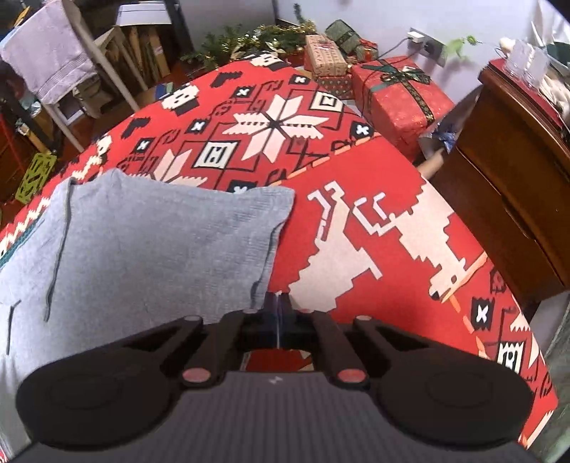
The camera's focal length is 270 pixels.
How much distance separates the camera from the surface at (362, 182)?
The camera is 0.198 meters from the surface at (362, 182).
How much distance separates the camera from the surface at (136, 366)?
The camera is 0.054 meters from the surface at (136, 366).
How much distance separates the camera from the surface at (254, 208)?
The camera is 0.191 meters from the surface at (254, 208).
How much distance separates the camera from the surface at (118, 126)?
The camera is 0.278 meters from the surface at (118, 126).
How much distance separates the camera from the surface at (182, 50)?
The camera is 1.098 meters from the surface at (182, 50).
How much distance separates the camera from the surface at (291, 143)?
The camera is 0.223 meters from the surface at (291, 143).
